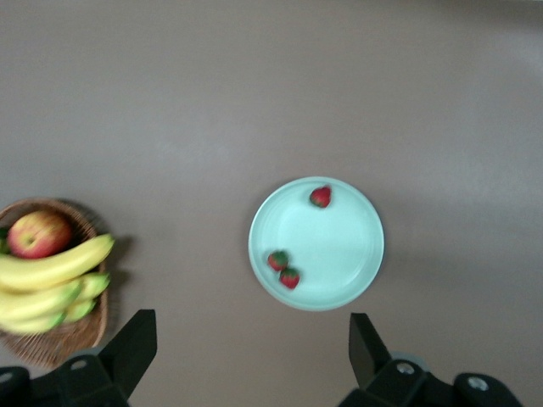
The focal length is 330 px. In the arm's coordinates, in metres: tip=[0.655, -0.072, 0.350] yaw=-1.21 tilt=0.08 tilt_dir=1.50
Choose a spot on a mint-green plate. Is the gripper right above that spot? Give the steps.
Mint-green plate: pixel (334, 243)
Where the gripper would land: (284, 234)
Error right in the image: about 0.076 m
Error up in the image: about -0.014 m
Image right, in the arm's axes = (cos(yaw), sin(yaw)) = (cos(-1.21), sin(-1.21)) = (0.353, -0.936)
Image up, in the arm's axes = (-sin(yaw), cos(yaw)) = (0.936, 0.353)
Move = error right * image right + error up * image up = 0.076 * (0.353, -0.936) + (-0.014) * (0.936, 0.353) = (0.014, -0.076) m
New position = tip + move = (0.655, -0.072) + (0.014, -0.076) = (0.669, -0.148) m
Distance to move = sqrt(0.014^2 + (-0.076)^2) = 0.077 m
Lined up (within 0.02 m)? 0.077 >= 0.02, so no
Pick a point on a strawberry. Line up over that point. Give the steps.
Strawberry: pixel (289, 277)
Where the gripper would land: (284, 234)
Error right in the image: about 0.007 m
Error up in the image: about -0.060 m
Image right, in the arm's axes = (cos(yaw), sin(yaw)) = (cos(-1.21), sin(-1.21)) = (0.353, -0.936)
Image up, in the arm's axes = (-sin(yaw), cos(yaw)) = (0.936, 0.353)
Move = error right * image right + error up * image up = 0.007 * (0.353, -0.936) + (-0.060) * (0.936, 0.353) = (-0.054, -0.028) m
New position = tip + move = (0.655, -0.072) + (-0.054, -0.028) = (0.601, -0.100) m
Distance to move = sqrt((-0.054)^2 + (-0.028)^2) = 0.061 m
Lined up before moving (within 0.02 m)? 0.061 >= 0.02, so no
